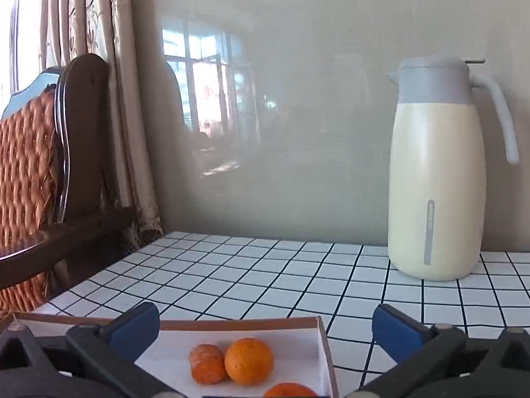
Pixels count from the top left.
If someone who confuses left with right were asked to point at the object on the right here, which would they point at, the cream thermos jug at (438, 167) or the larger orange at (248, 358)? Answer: the larger orange
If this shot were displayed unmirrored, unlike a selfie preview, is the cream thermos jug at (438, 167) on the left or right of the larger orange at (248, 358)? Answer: right
